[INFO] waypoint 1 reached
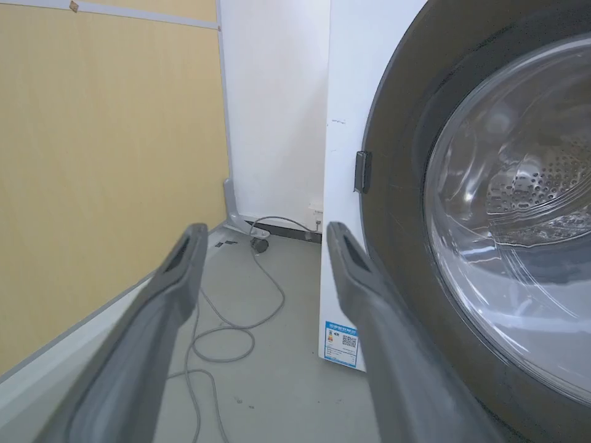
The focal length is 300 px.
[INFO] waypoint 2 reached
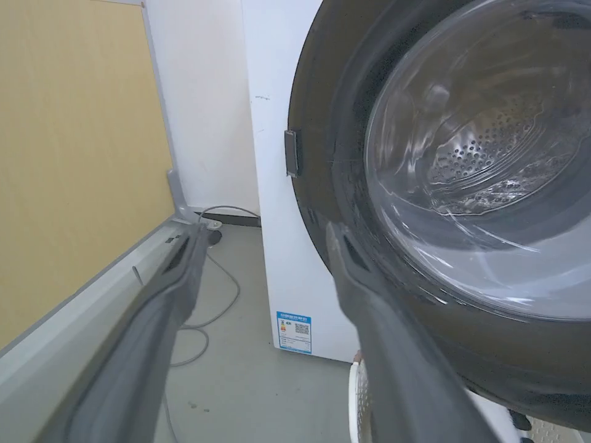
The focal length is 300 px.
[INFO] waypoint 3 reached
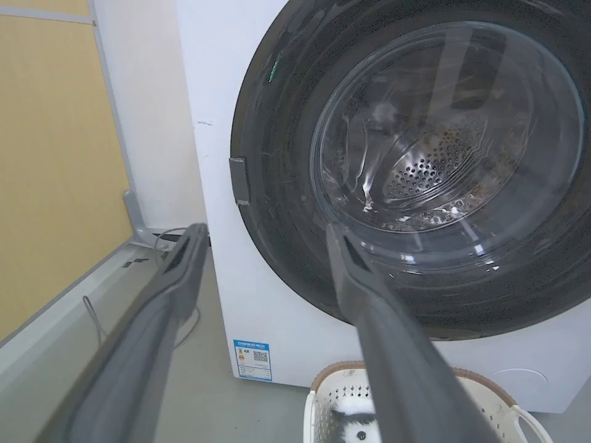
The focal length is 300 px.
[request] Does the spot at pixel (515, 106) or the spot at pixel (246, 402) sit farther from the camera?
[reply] The spot at pixel (246, 402).
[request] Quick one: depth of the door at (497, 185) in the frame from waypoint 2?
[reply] 0.44 m.
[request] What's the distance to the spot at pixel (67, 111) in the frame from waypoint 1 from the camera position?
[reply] 0.59 m.
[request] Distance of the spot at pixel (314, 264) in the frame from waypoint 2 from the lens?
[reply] 0.51 m.
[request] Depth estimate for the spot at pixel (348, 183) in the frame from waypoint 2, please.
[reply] 0.42 m.
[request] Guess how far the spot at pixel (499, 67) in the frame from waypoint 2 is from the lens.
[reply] 0.36 m.
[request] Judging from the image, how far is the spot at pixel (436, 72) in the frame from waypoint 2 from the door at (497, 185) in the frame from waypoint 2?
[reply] 0.19 m.
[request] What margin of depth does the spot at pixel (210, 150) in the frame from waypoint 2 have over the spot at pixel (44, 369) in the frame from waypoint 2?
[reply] 0.41 m.
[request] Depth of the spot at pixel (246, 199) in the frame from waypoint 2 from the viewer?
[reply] 1.14 m.
